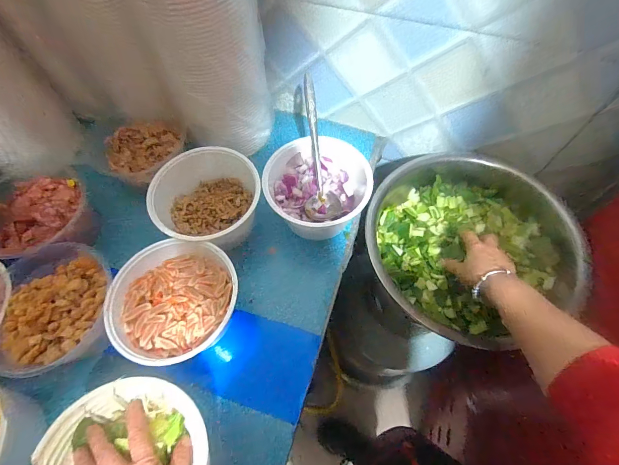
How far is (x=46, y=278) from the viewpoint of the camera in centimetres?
46.1

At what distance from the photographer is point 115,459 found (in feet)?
1.099

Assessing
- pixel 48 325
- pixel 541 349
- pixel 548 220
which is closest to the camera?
pixel 541 349

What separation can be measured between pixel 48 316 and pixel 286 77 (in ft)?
1.811

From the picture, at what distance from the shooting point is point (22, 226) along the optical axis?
50.5 cm

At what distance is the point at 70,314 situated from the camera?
44.1 cm

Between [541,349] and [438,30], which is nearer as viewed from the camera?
[541,349]

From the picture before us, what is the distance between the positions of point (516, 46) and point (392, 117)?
0.218 metres

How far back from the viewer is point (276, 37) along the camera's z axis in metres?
0.557

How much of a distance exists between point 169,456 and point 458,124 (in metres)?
0.668

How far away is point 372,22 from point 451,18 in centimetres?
11.3

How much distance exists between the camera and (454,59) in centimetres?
50.6

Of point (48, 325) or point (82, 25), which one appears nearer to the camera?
point (48, 325)

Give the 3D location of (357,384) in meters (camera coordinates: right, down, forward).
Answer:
(0.162, 0.512, 1.085)

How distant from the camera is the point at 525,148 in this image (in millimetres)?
583

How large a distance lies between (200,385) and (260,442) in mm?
111

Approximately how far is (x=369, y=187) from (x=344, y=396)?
2.976 ft

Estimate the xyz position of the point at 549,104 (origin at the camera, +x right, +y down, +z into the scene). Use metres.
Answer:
(0.377, -0.201, 0.503)

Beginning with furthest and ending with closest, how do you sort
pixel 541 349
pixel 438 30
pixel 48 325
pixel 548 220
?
1. pixel 548 220
2. pixel 438 30
3. pixel 48 325
4. pixel 541 349

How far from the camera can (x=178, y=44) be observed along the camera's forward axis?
0.447m

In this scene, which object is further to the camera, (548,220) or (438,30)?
(548,220)

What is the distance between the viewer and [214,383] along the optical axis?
458 millimetres

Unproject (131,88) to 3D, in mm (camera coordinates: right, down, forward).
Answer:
(-320, -260, 578)
